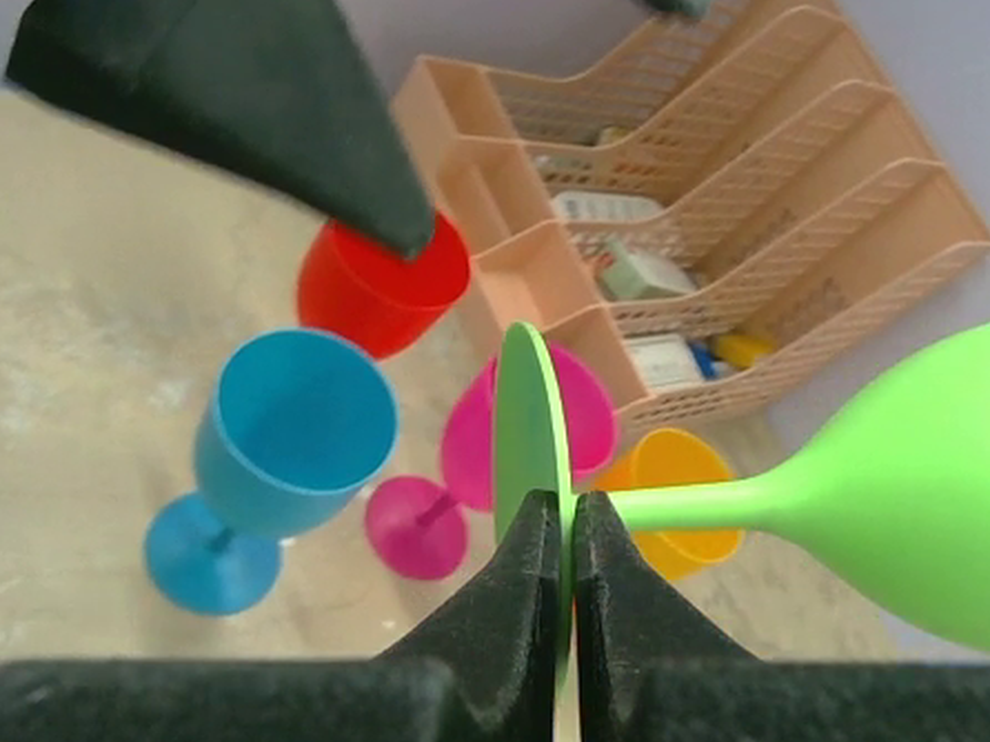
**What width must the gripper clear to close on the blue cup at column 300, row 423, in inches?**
2.6

